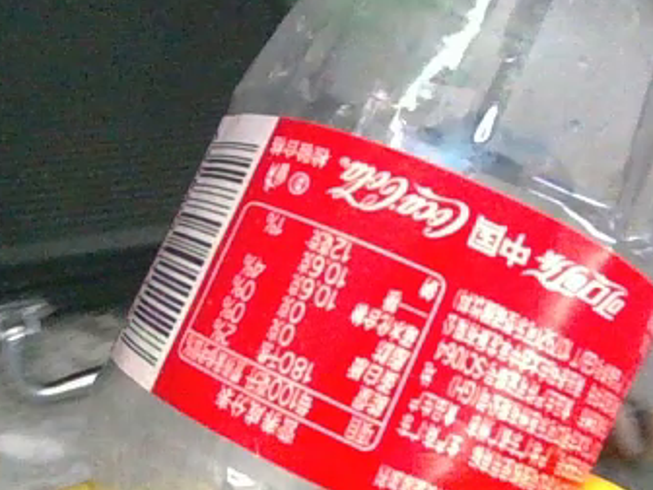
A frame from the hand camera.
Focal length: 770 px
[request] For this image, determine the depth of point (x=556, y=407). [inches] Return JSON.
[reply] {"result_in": 2.8}
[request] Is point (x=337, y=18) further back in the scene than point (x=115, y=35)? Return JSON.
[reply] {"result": false}
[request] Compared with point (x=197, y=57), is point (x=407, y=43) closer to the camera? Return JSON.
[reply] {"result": true}
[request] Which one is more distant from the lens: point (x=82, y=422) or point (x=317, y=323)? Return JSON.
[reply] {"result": "point (x=82, y=422)"}
